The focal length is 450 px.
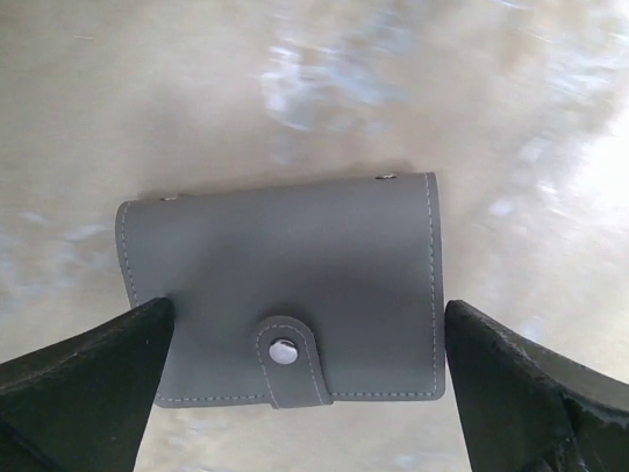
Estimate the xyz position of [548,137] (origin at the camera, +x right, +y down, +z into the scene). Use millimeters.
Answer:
(81, -34, 152)

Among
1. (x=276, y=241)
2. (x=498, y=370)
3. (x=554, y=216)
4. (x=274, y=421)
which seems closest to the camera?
(x=498, y=370)

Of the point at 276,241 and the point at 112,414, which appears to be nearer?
the point at 112,414

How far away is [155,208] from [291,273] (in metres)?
0.05

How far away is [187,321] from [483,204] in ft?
0.36

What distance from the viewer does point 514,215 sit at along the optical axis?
6.28 inches

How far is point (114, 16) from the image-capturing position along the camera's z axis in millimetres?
146

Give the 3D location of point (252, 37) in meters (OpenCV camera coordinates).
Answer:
(-0.020, -0.064, 0.146)

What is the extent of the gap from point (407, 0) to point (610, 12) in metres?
0.07

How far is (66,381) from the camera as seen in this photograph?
0.09 metres

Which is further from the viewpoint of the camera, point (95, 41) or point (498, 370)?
point (95, 41)

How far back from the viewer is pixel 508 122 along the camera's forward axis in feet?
0.49

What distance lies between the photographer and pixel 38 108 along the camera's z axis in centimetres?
15.5

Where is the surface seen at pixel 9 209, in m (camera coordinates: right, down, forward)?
(-0.109, -0.009, 0.165)

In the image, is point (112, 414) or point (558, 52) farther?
point (558, 52)

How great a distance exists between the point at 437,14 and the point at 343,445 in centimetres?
16.8

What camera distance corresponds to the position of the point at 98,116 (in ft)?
0.51

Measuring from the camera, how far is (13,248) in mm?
169

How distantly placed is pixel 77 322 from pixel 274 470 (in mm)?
102

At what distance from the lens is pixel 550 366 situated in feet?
0.29

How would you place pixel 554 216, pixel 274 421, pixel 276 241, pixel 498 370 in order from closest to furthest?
1. pixel 498 370
2. pixel 276 241
3. pixel 554 216
4. pixel 274 421

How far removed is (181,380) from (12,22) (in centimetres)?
12.8

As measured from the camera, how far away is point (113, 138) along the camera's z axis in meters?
0.16
